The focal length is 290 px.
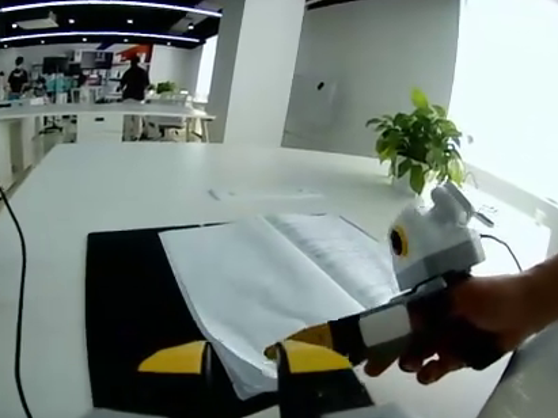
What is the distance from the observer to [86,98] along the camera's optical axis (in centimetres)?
249.3

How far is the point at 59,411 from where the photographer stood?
12.5 centimetres

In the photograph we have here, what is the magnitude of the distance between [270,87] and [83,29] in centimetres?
521.5

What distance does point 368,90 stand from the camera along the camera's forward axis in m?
2.97

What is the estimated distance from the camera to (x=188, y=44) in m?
5.76

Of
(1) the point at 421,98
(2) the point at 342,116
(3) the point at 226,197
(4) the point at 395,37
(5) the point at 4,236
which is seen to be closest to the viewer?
(5) the point at 4,236

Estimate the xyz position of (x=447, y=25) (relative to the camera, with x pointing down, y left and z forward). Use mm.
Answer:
(-1797, -1743, 2034)

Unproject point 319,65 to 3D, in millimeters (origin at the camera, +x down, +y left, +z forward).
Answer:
(-1948, -602, 3548)

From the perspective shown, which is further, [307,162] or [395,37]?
[395,37]

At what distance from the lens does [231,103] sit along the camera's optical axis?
279.2 cm

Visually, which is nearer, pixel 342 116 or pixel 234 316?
pixel 234 316

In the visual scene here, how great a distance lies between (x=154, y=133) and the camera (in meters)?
4.04

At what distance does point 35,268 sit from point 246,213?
0.38 meters

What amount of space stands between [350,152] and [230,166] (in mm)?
2643

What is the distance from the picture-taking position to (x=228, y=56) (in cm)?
271.1

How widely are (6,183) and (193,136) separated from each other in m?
2.36

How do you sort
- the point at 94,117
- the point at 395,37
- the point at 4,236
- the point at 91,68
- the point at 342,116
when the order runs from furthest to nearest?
the point at 91,68 > the point at 342,116 > the point at 395,37 > the point at 94,117 > the point at 4,236

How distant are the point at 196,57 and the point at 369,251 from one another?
6674mm

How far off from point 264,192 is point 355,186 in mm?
364

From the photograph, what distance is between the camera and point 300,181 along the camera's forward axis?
0.84 m

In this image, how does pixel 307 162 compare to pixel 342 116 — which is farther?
pixel 342 116

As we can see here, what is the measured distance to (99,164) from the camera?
0.66 m

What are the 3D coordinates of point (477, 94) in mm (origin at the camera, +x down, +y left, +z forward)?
(-1013, -1820, 1965)
